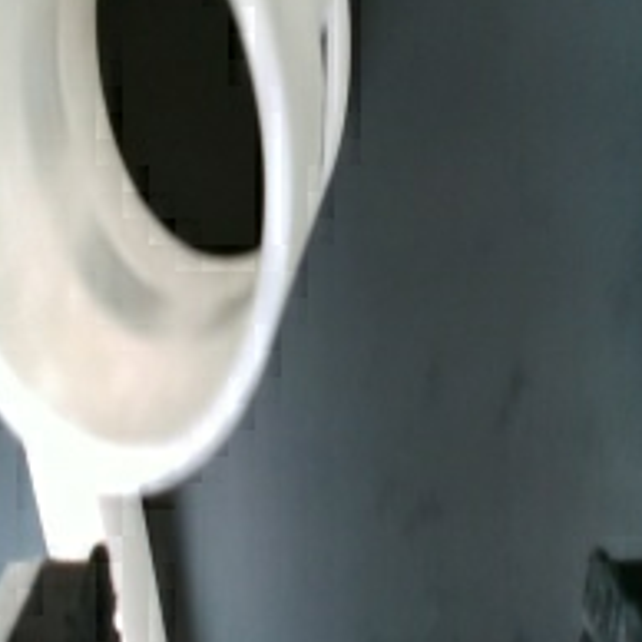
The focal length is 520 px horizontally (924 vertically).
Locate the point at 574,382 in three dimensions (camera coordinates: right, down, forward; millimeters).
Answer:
(95, 13, 198)

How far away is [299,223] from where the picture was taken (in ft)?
0.29

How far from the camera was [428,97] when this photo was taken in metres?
0.18

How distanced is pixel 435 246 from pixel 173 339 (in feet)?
0.33

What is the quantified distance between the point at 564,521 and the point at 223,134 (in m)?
0.16

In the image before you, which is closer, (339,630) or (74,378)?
(74,378)

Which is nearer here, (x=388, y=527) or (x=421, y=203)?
(x=421, y=203)

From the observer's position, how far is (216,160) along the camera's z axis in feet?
0.60

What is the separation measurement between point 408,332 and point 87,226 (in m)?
0.11

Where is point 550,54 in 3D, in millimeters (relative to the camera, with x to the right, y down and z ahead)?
(76, -49, 174)

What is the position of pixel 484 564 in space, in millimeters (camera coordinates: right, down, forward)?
(67, 56, 215)

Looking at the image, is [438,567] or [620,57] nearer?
[620,57]

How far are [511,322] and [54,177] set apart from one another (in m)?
0.15

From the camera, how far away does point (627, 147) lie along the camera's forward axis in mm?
180

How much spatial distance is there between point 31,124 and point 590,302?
180mm

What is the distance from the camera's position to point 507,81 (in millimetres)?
176

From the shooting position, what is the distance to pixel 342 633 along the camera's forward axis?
0.730 ft

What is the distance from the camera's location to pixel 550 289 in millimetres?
191

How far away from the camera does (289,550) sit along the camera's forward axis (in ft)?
0.70

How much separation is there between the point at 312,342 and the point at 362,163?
0.04 meters

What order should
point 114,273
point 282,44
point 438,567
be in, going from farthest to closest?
point 438,567
point 114,273
point 282,44

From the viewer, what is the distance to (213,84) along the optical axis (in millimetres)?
177

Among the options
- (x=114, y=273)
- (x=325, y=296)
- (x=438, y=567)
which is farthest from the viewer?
(x=438, y=567)
